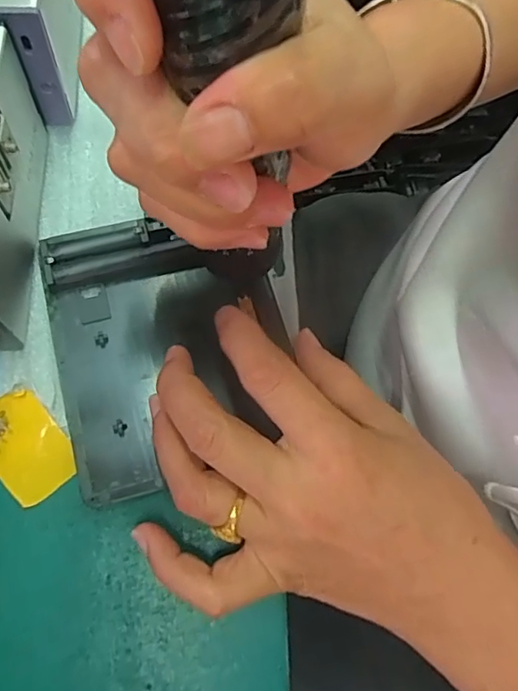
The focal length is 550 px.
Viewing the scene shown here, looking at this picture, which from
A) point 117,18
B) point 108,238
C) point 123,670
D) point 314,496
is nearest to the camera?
point 117,18

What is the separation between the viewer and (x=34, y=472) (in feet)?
0.80

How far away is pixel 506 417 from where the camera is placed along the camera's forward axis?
245 millimetres

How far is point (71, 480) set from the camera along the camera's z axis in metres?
0.24

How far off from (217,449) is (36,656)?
0.393 feet

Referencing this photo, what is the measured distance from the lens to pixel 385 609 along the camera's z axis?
0.22 meters

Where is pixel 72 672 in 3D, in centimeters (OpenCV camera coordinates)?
(-7.7, 13.3, 22.8)

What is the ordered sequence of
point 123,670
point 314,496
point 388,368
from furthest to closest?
point 388,368 > point 123,670 > point 314,496

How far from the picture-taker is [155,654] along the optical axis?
230 millimetres

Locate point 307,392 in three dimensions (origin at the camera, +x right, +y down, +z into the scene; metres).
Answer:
(0.017, 0.017, 0.207)

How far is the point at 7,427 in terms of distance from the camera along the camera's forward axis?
245 millimetres

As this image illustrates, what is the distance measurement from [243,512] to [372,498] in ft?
0.16

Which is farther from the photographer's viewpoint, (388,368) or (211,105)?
(388,368)

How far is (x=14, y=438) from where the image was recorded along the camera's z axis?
245 mm

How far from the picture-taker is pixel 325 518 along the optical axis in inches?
7.91

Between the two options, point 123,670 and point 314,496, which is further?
point 123,670

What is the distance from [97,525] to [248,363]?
0.10m

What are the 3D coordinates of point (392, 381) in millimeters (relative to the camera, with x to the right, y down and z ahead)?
(81, 21, 349)

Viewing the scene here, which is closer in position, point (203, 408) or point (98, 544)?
point (203, 408)

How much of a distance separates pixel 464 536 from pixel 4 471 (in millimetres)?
191

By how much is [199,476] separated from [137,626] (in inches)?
2.85

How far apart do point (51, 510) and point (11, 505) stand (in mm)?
18

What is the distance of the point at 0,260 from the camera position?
259mm
